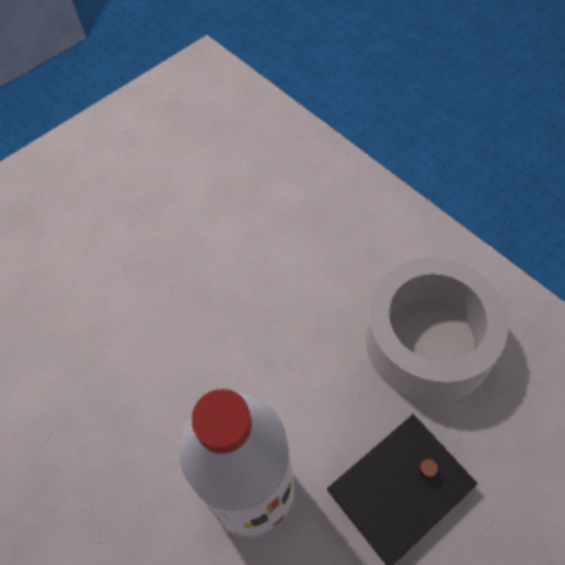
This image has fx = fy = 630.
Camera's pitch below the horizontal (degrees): 61 degrees
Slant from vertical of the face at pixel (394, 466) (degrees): 90 degrees
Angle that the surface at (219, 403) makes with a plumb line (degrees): 90 degrees
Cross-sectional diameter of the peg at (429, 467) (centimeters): 1.2cm
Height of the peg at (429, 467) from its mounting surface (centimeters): 1.2cm
